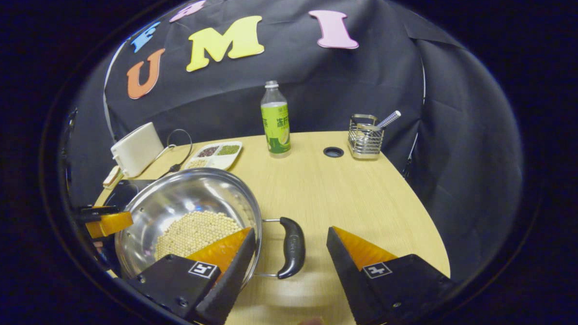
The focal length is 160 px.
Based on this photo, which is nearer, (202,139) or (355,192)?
(355,192)

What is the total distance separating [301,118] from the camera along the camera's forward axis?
61.9 centimetres

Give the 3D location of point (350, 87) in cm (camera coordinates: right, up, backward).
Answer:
(24.9, 34.8, -53.2)

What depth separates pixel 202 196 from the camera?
9.50 inches

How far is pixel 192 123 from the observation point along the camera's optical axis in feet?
2.01

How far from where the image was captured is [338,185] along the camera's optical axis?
29.2 cm

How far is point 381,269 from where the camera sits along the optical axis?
0.06 metres

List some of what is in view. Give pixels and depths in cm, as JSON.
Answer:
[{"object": "pot", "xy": [172, 201], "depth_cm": 22.6}]

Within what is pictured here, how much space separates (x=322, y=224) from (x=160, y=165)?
0.57m

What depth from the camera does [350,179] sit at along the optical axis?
303mm

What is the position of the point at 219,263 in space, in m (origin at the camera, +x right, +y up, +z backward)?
(-0.047, -0.075, -0.075)

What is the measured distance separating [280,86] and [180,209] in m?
0.57

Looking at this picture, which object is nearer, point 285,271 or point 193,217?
point 285,271

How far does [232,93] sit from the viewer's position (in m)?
0.56

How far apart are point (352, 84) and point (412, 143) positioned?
1.526 ft

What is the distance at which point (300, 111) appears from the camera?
0.60 meters

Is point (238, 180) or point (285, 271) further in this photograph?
point (238, 180)

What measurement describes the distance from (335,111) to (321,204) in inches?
19.24
